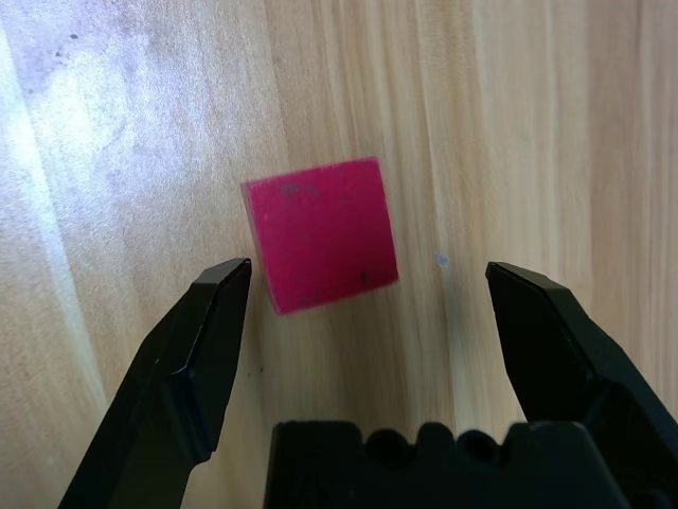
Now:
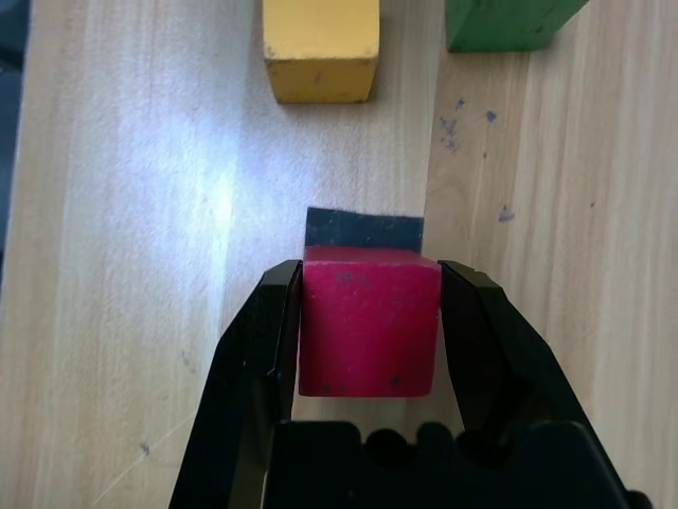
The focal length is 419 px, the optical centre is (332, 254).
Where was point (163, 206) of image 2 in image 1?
out of view
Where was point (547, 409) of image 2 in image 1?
on the gripper
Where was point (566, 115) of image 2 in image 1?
out of view
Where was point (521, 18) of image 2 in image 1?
out of view
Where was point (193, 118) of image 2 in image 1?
out of view
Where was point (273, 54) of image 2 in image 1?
out of view
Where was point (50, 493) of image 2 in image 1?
out of view
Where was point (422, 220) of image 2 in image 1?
out of view
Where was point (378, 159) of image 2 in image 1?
out of view
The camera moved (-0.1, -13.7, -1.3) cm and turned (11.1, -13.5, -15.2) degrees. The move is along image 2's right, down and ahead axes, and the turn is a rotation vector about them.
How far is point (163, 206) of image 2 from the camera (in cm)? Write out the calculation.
In image 1: out of view, so can't triangulate
Depth ≈ 18.4 cm
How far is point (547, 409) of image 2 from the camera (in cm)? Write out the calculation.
In image 1: it moves with the camera, so can't triangulate
Depth ≈ 7.8 cm
